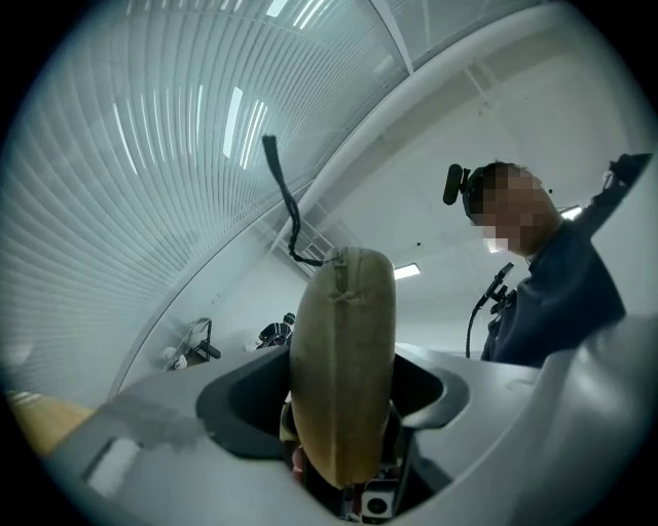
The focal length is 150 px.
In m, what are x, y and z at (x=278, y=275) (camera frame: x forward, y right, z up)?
(3.428, -1.271, -0.275)

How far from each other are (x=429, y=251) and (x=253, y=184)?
2873 millimetres

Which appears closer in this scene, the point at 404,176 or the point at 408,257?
the point at 404,176

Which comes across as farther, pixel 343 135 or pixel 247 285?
pixel 247 285

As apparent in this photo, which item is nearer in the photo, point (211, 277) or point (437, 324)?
point (211, 277)

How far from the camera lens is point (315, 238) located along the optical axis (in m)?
3.677

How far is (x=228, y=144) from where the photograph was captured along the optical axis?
0.324 m

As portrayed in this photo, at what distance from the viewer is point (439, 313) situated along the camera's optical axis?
2.993 m

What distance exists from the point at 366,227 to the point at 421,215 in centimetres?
101.8

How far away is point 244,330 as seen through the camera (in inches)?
106.58

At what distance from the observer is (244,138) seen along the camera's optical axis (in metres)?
0.353

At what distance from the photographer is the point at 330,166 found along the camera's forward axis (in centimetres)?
146.6

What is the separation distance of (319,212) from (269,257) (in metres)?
1.520

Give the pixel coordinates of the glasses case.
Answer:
(342, 370)

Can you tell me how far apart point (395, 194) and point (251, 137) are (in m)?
2.272

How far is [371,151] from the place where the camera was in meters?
1.885

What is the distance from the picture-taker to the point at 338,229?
325.2 centimetres

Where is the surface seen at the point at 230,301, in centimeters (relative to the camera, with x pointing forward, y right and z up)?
(268.8, -202.6, -74.4)
